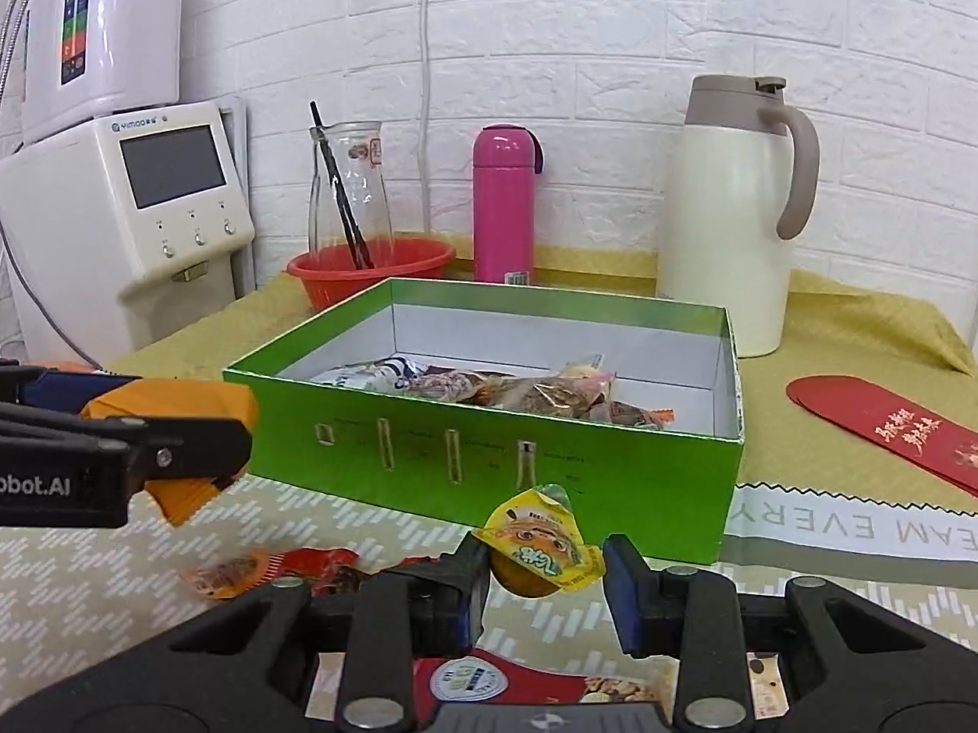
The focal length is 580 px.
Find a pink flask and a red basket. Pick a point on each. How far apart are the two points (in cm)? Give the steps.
Pink flask: pixel (505, 150), depth ~ 54.2 cm
Red basket: pixel (332, 280), depth ~ 53.7 cm
Difference in the image plane ~ 21.5 cm
Depth difference = 54.2 - 53.7 = 0.5 cm
Total distance = sqrt(difference in the image plane**2 + depth difference**2) = sqrt(21.5**2 + 0.5**2) = 21.5 cm
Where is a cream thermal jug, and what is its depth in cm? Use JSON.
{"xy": [743, 178], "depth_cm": 46.1}
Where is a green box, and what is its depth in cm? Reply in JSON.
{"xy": [439, 459], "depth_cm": 27.9}
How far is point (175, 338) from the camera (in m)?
0.548
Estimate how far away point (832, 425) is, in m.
0.403
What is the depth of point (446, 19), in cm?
56.9
